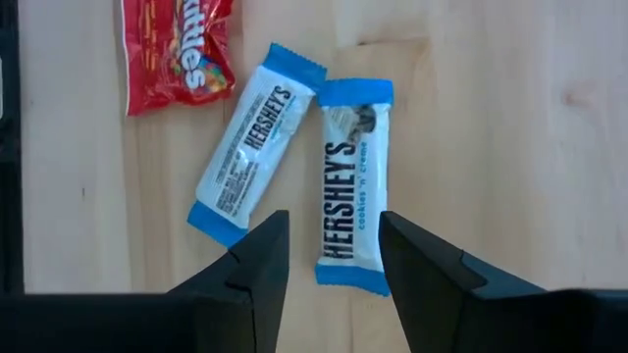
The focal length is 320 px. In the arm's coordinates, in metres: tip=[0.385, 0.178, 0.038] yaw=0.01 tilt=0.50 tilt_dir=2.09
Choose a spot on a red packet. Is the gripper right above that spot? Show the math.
Red packet: pixel (175, 53)
Spot straight below the gripper: (355, 222)
Error right in the picture ~ -0.083 m
Error up in the picture ~ 0.079 m
Picture right, in the arm's axes = (cos(yaw), sin(yaw)) = (cos(0.01), sin(0.01)) = (1.000, 0.010)
Picture up, in the arm's axes = (-sin(yaw), cos(yaw)) = (-0.010, 1.000)
Move = error right * picture right + error up * picture up = -0.083 * (1.000, 0.010) + 0.079 * (-0.010, 1.000) = (-0.084, 0.078) m
Target = tip + move = (0.385, 0.178) + (-0.084, 0.078) = (0.301, 0.256) m
Distance to move = sqrt((-0.084)**2 + 0.078**2) = 0.115 m
Lined up (within 0.02 m)? 0.115 >= 0.02, so no
